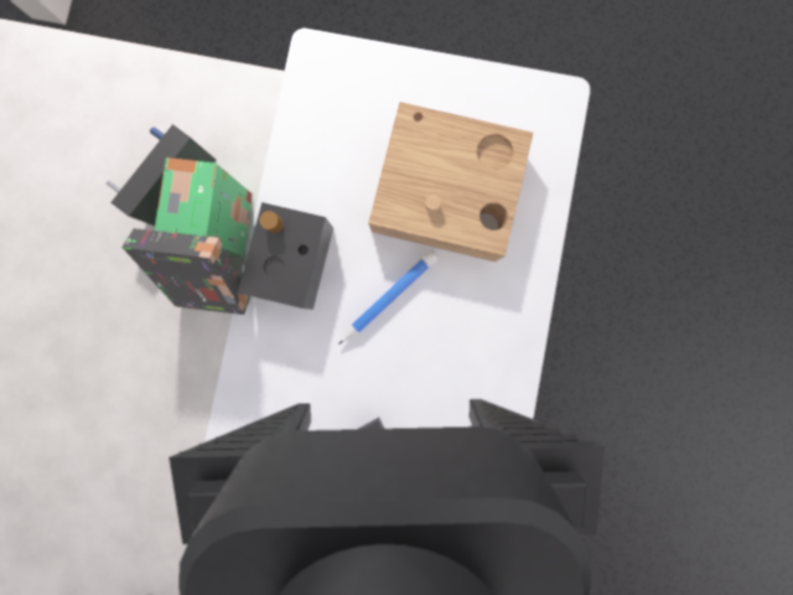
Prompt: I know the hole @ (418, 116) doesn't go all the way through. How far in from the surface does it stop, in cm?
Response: 0.6 cm.

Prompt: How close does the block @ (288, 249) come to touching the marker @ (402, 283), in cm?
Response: 4.6 cm.

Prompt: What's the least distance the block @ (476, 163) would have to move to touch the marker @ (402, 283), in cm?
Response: 0.6 cm.

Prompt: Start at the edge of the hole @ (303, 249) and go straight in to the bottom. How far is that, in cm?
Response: 1.2 cm.

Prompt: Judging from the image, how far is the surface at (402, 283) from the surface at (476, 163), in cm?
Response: 14.8 cm.

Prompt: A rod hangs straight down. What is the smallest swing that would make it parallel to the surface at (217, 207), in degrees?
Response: 1 degree.

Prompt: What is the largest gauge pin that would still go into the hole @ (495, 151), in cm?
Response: 3.9 cm.

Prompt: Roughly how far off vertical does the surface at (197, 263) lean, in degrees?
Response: 29 degrees.

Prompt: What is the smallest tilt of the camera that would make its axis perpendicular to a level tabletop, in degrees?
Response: 3 degrees.

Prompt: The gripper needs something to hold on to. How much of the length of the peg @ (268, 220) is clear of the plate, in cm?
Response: 1.6 cm.

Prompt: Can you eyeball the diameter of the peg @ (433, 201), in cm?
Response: 1.5 cm.

